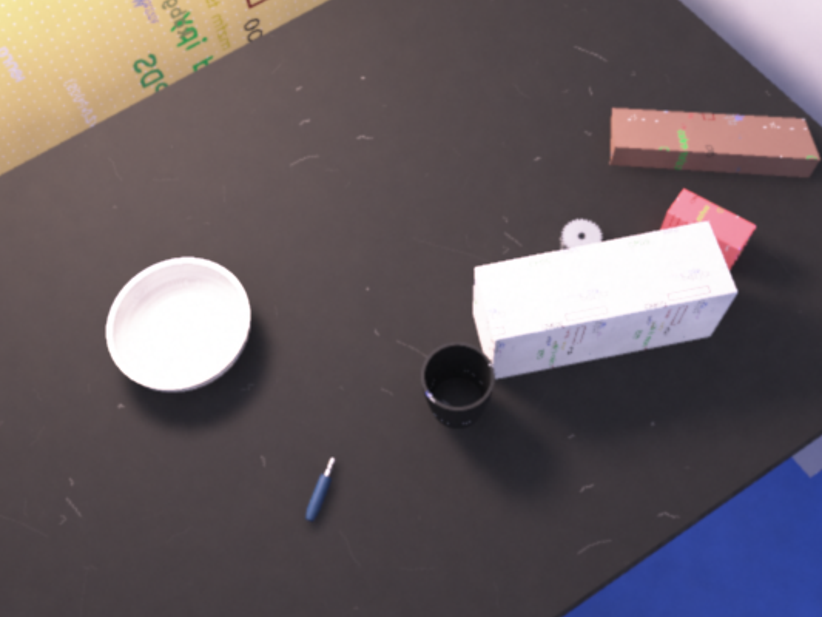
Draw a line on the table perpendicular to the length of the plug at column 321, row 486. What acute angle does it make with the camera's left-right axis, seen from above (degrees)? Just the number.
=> 24
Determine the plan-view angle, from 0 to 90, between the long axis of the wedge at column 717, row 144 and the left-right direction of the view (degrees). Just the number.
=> 7
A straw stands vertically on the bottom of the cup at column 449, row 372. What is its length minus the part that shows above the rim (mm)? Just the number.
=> 48
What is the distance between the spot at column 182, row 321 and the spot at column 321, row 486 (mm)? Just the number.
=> 175
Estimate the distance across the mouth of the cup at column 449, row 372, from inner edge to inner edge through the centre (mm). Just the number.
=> 45
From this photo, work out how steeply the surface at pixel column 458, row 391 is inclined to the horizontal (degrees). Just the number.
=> 0
